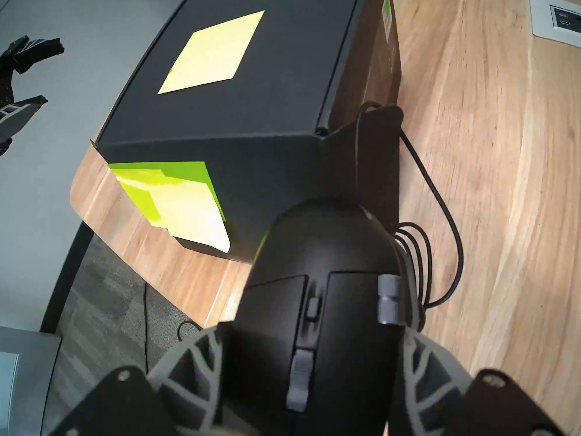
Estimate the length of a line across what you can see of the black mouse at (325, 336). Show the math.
True size ~ 6.1 cm
Edges: (234, 320), (398, 350)
Size in the image = sqrt((398 - 234)**2 + (350 - 320)**2) = 167 px
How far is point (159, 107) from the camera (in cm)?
20.2
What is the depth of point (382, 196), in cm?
21.0
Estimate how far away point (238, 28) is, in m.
0.200
